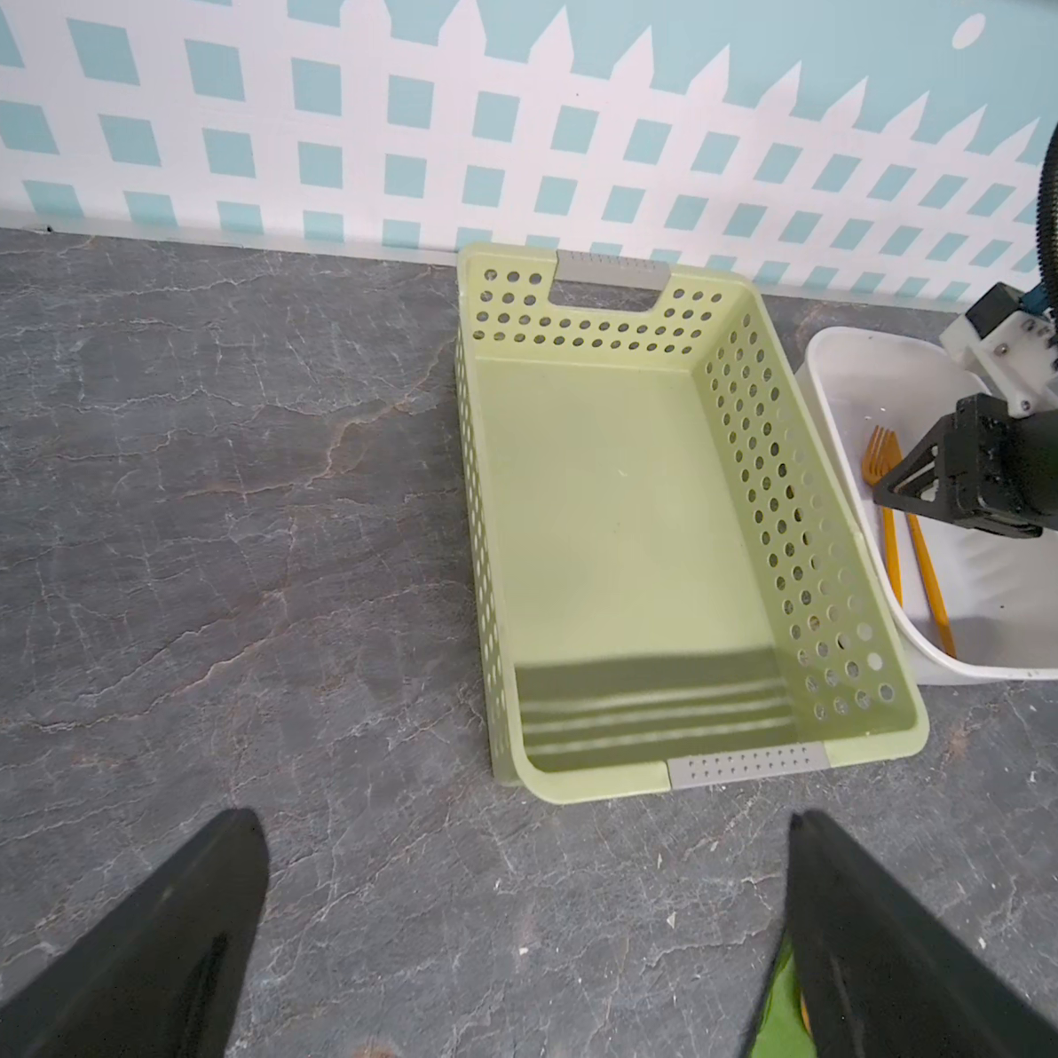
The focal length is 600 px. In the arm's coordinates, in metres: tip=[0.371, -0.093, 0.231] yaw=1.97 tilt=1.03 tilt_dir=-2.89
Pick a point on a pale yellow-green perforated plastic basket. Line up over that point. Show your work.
Pale yellow-green perforated plastic basket: pixel (690, 649)
Spot straight below the gripper: (404, 879)
Offset right in the image ≈ 0.163 m
Offset up in the image ≈ 0.113 m
Image right, in the arm's axes = (cos(yaw), sin(yaw)) = (cos(1.97), sin(1.97)) = (-0.389, 0.921)
Image up, in the arm's axes = (-sin(yaw), cos(yaw)) = (-0.921, -0.389)
Move = offset right × image right + offset up × image up = 0.163 × (-0.389, 0.921) + 0.113 × (-0.921, -0.389) = (-0.167, 0.106) m
Target = tip + move = (0.371, -0.093) + (-0.167, 0.106) = (0.204, 0.013) m
Distance to move = √((-0.167)² + 0.106²) = 0.198 m
Lined up already (within 0.02 m)? 0.198 ≥ 0.02, so no
